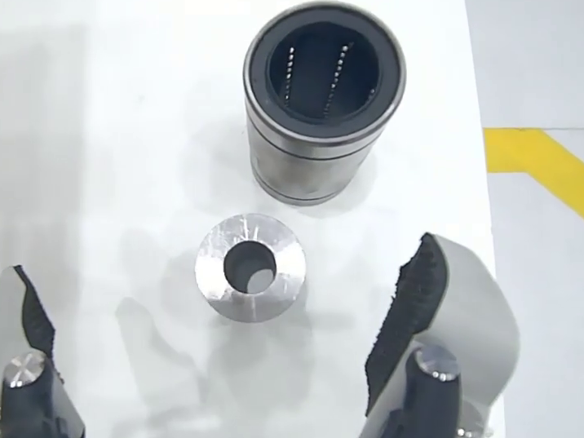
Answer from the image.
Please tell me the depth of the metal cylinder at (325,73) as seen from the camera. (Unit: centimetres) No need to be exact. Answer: Around 14 cm.
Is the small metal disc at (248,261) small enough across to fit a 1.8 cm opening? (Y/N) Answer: N
